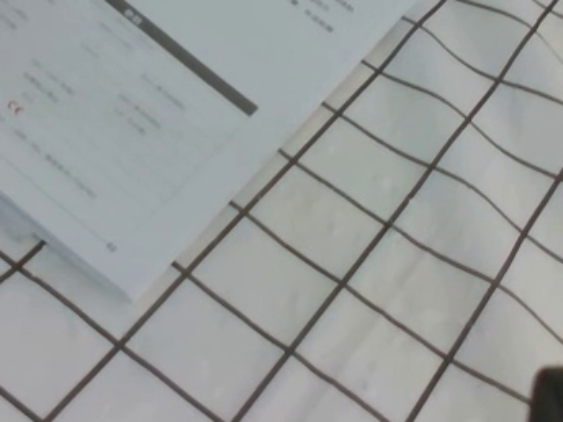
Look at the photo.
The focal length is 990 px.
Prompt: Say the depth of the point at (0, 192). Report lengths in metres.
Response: 0.354 m.

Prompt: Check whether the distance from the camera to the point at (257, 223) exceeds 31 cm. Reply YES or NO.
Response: YES.

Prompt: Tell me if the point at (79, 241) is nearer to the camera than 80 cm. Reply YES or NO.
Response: YES.

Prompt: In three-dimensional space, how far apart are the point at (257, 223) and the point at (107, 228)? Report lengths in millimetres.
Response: 61 mm.

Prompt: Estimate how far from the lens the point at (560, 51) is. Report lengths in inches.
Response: 20.1 in.

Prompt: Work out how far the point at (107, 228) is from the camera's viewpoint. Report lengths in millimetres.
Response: 361 mm.

